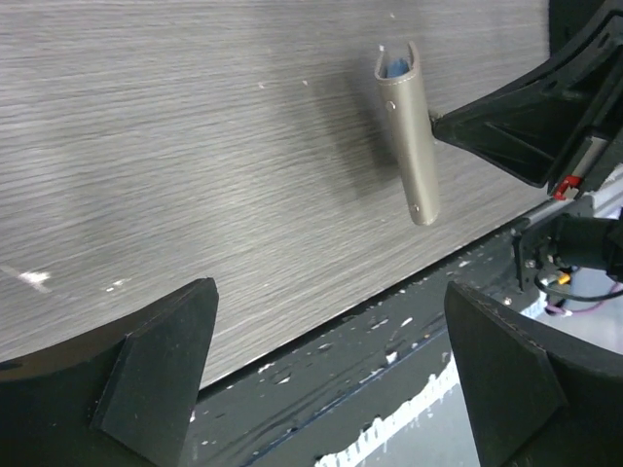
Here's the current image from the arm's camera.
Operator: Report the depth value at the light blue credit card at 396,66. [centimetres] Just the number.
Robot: 25.8
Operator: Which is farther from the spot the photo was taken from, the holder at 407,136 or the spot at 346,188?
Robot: spot at 346,188
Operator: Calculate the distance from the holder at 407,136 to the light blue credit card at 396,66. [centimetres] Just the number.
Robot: 4.5
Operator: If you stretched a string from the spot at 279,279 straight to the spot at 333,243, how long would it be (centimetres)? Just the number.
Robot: 5.1
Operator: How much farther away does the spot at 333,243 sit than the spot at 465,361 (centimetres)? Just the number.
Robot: 19.5
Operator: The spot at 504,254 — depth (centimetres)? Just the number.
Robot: 45.5
